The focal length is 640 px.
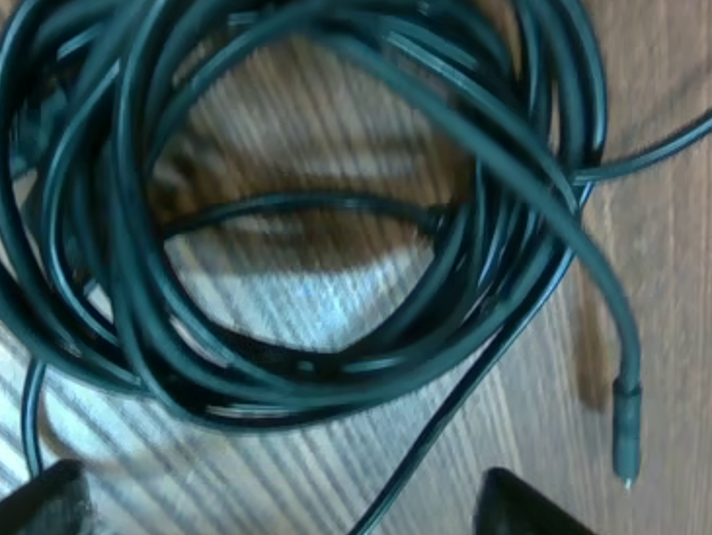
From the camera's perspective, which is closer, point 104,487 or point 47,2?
point 47,2

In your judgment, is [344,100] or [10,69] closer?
[10,69]

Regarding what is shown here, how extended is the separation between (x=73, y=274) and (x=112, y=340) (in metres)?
0.01

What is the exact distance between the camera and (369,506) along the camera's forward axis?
0.19m

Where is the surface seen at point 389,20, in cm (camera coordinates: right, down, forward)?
(0.5, -3.8, 9.8)

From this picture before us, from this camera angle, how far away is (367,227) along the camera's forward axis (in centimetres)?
13.3

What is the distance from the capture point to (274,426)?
0.430ft

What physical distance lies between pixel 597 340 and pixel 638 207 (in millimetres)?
39

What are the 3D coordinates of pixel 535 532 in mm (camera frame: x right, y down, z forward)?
(21, 31, 77)

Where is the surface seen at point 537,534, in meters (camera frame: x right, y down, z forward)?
(0.021, 0.031, 0.077)

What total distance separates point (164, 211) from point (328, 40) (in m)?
0.05

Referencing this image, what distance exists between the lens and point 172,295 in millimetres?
95

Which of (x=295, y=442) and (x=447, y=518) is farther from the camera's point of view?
(x=447, y=518)

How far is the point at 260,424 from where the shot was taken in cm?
12.9

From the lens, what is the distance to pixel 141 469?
15.3 centimetres

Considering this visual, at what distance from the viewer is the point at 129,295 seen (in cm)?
9.3

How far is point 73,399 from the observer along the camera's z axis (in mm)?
136

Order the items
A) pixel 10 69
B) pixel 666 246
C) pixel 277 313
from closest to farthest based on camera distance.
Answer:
pixel 10 69 → pixel 277 313 → pixel 666 246

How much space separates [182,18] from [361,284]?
0.238 feet

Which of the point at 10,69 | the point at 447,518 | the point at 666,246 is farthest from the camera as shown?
the point at 447,518

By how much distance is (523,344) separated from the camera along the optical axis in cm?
16.5

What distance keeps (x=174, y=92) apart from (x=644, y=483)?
7.88 inches

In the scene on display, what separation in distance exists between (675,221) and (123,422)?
5.45 inches
